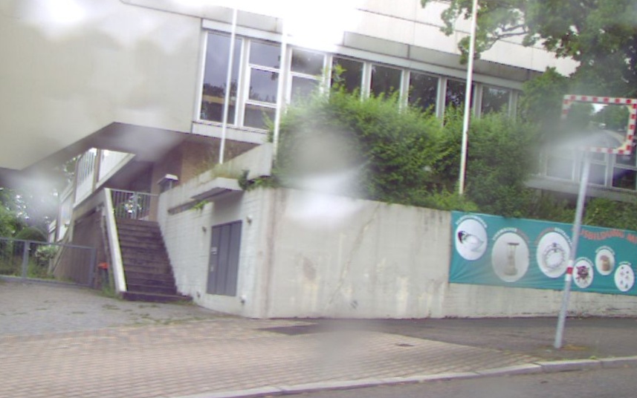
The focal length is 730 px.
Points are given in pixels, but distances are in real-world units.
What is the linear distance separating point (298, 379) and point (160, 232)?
14806 mm

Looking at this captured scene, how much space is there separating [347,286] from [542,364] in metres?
5.61

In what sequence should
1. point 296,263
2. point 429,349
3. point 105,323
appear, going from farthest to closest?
1. point 296,263
2. point 105,323
3. point 429,349

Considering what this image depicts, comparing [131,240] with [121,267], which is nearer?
[121,267]

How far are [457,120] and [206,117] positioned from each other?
9.70 metres

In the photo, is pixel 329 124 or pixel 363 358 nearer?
pixel 363 358

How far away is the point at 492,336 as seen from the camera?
460 inches

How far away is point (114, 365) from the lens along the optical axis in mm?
7652

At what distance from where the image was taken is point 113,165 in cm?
3249

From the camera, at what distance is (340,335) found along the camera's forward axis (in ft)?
36.4

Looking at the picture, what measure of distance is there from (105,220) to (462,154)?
10.3 m

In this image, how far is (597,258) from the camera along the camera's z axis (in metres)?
17.8

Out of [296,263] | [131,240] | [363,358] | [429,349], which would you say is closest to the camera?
[363,358]

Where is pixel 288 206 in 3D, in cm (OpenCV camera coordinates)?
(-61, 15, 1433)

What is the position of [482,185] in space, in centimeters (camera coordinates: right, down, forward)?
(342, -25, 1651)

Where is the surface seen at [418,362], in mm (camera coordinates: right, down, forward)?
(1188, 1913, 9104)

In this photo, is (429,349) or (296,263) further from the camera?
(296,263)

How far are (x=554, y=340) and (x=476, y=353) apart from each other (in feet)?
5.85

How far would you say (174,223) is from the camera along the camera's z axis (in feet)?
66.0

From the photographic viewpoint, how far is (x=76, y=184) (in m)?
47.9

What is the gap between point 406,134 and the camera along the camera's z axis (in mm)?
15371

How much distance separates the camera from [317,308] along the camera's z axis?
14.5m

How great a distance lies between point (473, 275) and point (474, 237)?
77 centimetres
